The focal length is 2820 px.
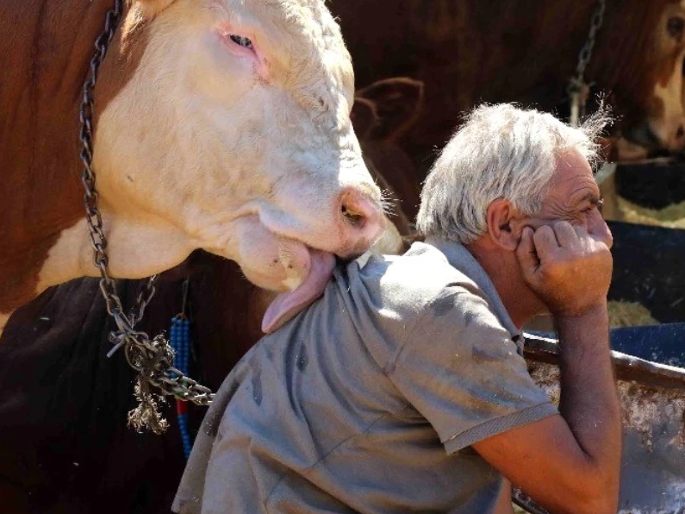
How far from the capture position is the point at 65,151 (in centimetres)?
653

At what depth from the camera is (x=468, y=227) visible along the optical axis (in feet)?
19.0

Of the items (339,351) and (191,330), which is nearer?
(339,351)

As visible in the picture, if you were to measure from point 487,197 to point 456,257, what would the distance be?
174 millimetres

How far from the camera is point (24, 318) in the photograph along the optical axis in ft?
29.4

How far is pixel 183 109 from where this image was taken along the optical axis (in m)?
6.26

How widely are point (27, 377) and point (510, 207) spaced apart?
10.9 ft

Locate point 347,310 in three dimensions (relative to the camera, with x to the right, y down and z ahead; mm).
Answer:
(10, 106, 5548)

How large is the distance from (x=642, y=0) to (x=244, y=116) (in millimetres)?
9967

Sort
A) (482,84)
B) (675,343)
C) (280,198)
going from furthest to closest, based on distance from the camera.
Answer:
(482,84)
(675,343)
(280,198)

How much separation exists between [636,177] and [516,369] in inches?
387

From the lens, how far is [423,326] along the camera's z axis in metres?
5.25

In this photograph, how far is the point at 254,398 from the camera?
5664 millimetres

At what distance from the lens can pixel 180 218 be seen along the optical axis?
6.41 m

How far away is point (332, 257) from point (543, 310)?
1.59ft

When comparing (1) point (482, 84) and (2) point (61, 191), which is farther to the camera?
(1) point (482, 84)

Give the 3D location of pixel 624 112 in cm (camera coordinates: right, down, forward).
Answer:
(164, -84, 1637)

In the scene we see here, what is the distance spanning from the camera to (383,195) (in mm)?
8814

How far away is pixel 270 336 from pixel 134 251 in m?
0.85

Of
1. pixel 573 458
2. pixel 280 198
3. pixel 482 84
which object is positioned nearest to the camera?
pixel 573 458

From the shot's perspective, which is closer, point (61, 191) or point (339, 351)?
point (339, 351)

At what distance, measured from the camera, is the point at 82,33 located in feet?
21.1

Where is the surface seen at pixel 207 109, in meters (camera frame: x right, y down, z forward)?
(-0.30, -0.33, 6.25)
